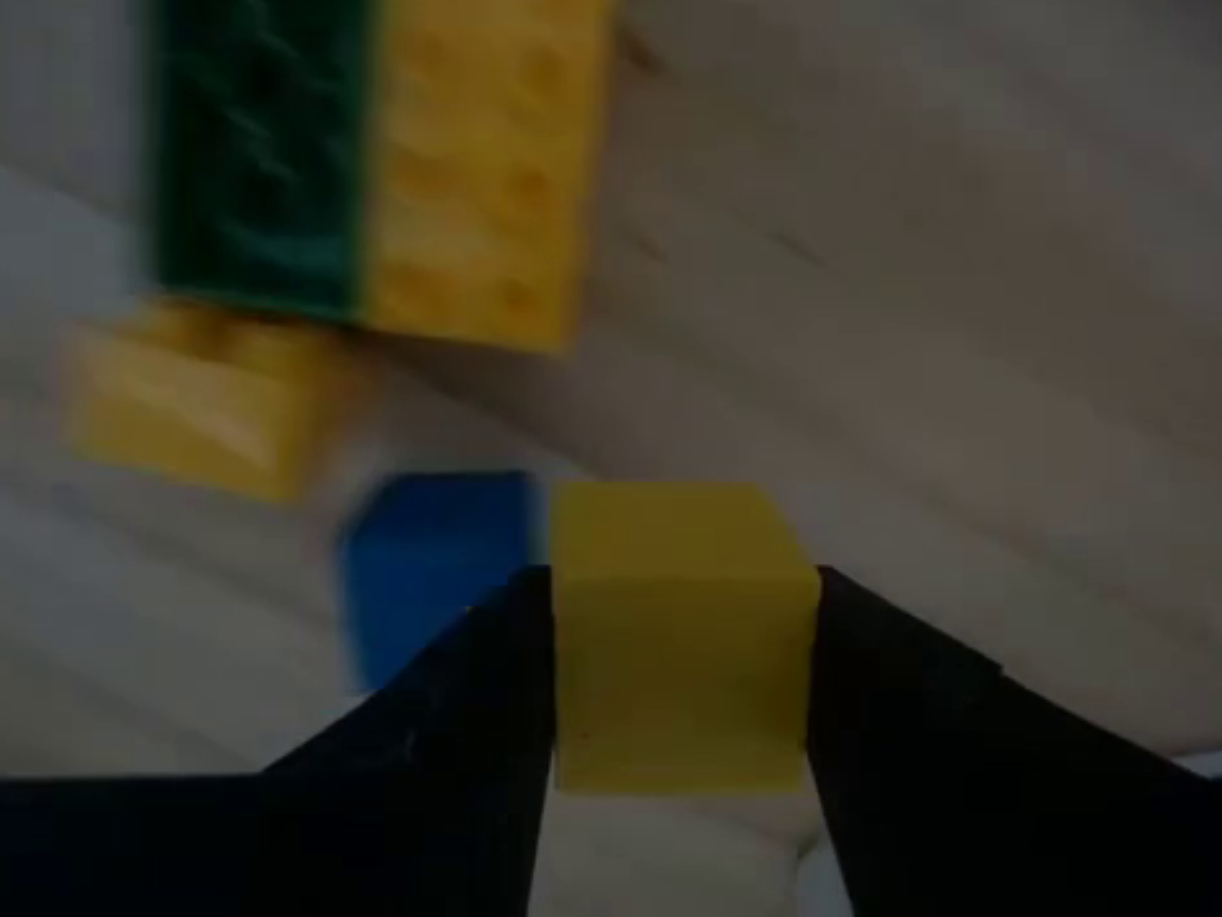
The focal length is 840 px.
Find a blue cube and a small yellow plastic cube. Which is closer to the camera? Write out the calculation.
Blue cube: at (431, 568), depth: about 13.2 cm
Small yellow plastic cube: at (674, 630), depth: about 9.6 cm
Compare the depths: 9.6 < 13.2
Closer: small yellow plastic cube
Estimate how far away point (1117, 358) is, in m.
0.152
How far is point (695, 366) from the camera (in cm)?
15.3
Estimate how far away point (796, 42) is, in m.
0.136
